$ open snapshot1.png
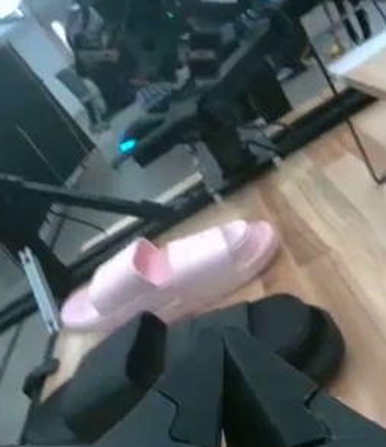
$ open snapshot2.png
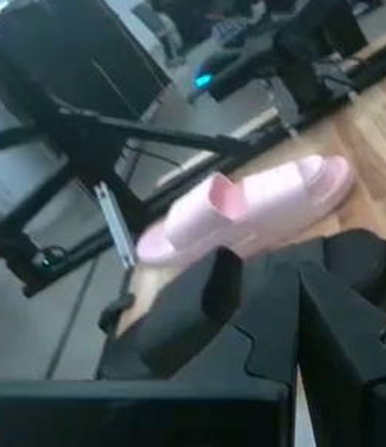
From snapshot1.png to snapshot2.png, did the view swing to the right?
No

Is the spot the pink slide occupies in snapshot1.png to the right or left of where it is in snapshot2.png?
Left

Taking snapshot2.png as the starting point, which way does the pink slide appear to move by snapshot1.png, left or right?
Left

